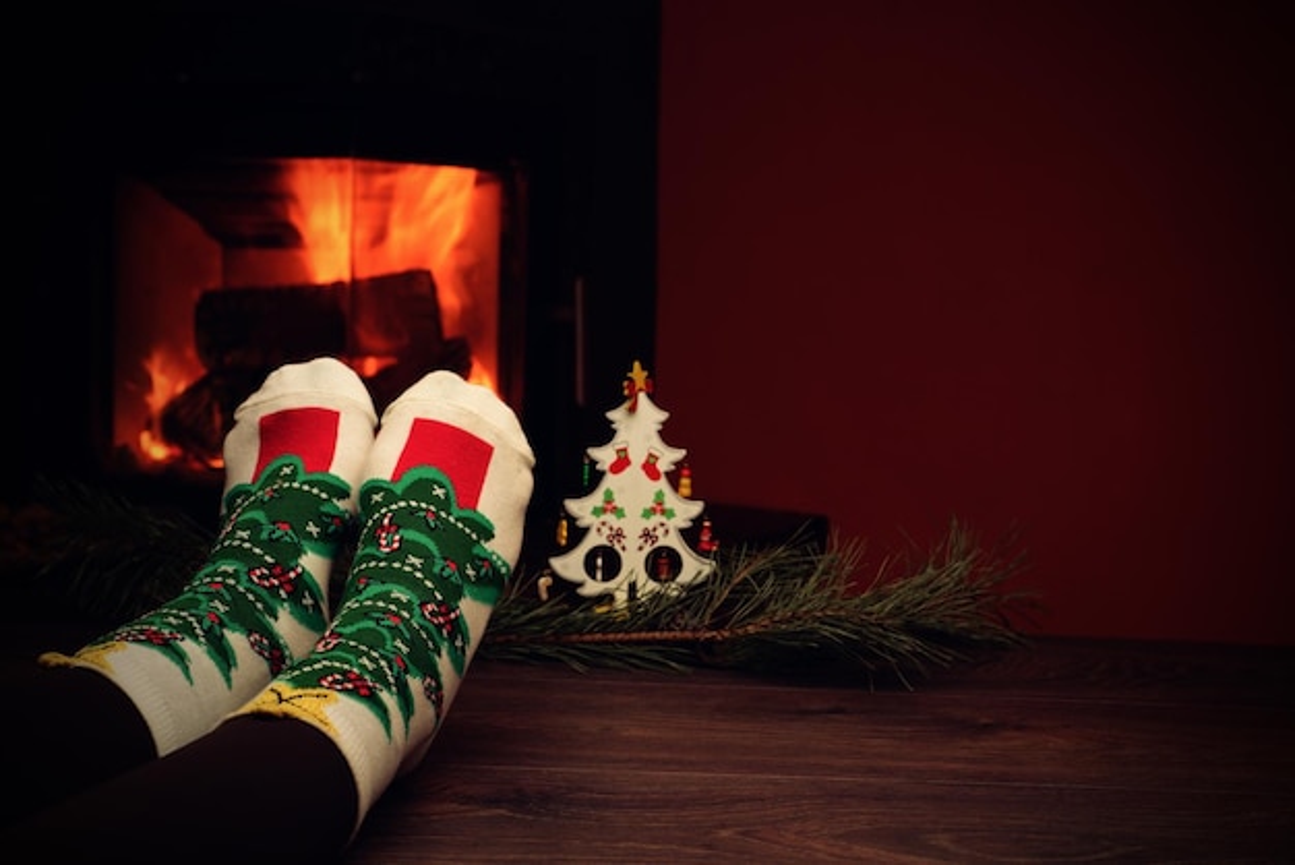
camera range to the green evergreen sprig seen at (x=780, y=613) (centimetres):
102
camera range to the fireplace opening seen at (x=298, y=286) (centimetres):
160
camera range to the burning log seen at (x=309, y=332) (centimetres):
160
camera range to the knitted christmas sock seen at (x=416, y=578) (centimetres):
87
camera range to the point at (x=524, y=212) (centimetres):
158
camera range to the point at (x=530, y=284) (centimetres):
158
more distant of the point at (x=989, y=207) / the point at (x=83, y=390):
point at (x=83, y=390)
